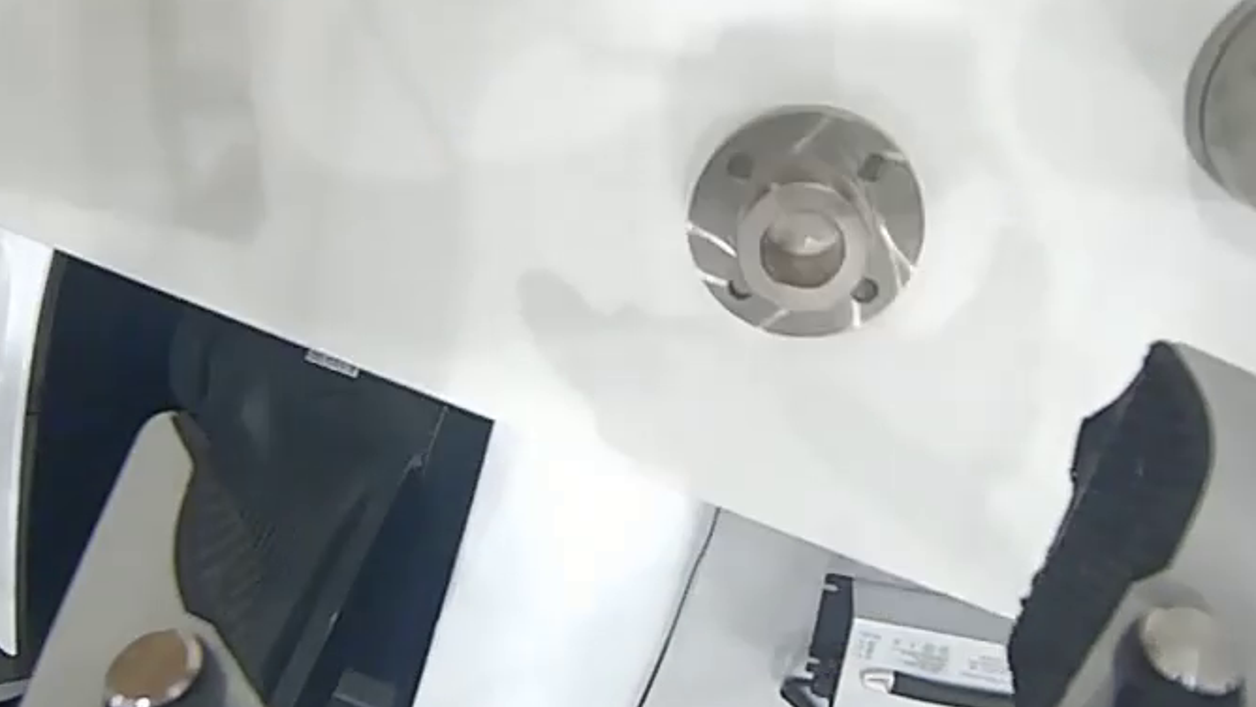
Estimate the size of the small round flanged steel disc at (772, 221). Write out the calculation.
Real span ≈ 5.6 cm
Edges: (690, 221), (924, 221)
Span in pixels = 924 − 690 = 234 px
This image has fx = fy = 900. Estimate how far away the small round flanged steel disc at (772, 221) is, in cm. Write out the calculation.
Distance = focal length × real span / span in pixels = 900 × 5.6 / 234 = 21.5 cm
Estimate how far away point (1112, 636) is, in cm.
7.9
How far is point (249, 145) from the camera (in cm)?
23.8
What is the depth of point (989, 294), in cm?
22.0
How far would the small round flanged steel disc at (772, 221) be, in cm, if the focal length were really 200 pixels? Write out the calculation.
Distance = focal length × real span / span in pixels = 200 × 5.6 / 234 = 4.8 cm
